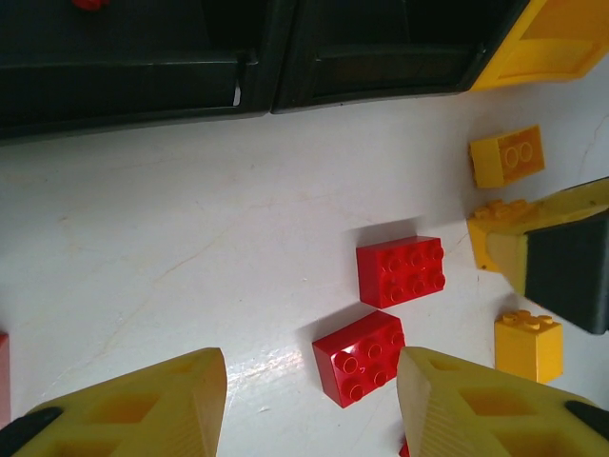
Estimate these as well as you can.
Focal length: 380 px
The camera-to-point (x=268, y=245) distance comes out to 18.8cm.
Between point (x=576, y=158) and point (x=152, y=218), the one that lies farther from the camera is point (x=576, y=158).
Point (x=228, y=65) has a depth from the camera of 13.0cm.
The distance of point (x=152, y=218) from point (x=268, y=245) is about 5.6cm.
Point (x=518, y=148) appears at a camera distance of 24.4cm.
